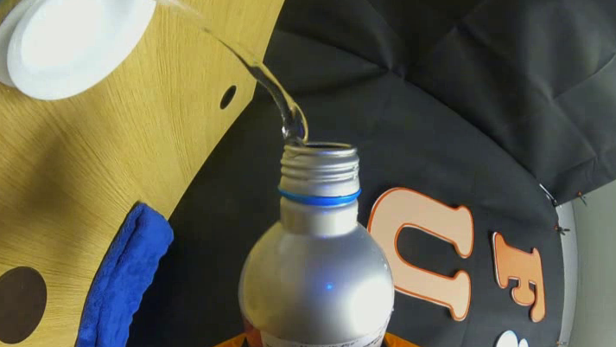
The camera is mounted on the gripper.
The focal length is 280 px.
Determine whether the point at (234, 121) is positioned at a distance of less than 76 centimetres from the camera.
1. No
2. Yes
2. Yes
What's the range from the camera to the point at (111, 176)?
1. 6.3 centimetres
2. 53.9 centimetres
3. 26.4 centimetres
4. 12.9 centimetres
3. 26.4 centimetres
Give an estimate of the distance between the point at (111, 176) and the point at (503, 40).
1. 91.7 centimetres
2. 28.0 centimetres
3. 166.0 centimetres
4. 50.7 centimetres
1. 91.7 centimetres
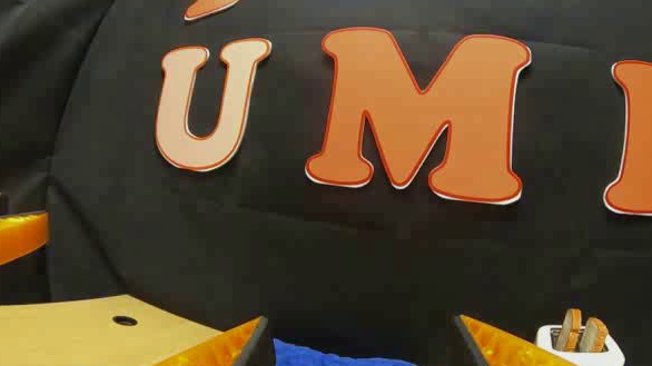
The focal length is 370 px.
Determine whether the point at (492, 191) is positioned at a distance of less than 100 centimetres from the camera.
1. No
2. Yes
2. Yes
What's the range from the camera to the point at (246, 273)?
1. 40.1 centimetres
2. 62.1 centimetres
2. 62.1 centimetres
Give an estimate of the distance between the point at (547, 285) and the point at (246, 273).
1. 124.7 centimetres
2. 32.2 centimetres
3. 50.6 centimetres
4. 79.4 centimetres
3. 50.6 centimetres
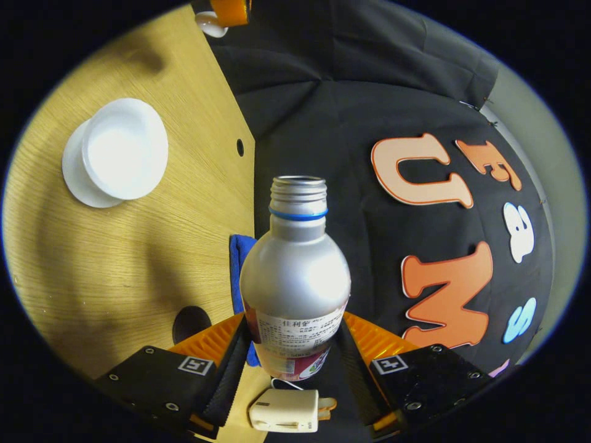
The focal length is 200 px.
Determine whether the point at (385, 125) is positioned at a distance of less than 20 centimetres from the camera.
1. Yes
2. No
2. No
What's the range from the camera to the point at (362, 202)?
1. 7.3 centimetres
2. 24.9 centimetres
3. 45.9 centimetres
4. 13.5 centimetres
3. 45.9 centimetres
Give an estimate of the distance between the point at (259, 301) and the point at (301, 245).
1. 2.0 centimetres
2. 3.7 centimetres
2. 3.7 centimetres
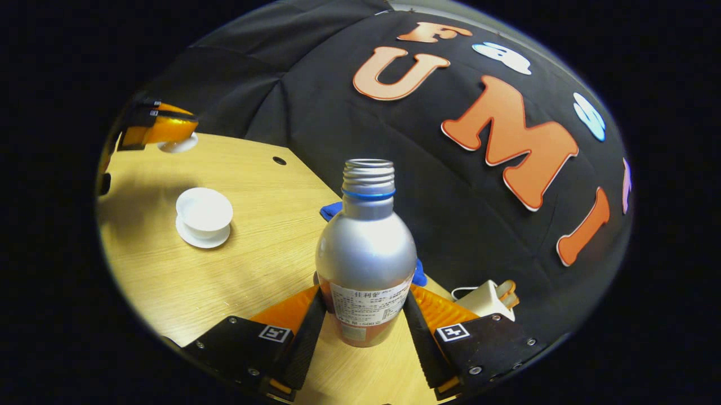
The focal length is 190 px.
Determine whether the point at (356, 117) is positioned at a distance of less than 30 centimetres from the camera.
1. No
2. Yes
1. No
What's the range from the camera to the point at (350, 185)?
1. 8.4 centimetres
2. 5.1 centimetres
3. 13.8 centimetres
1. 8.4 centimetres
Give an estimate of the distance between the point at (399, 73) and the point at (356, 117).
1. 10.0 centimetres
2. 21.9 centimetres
2. 21.9 centimetres
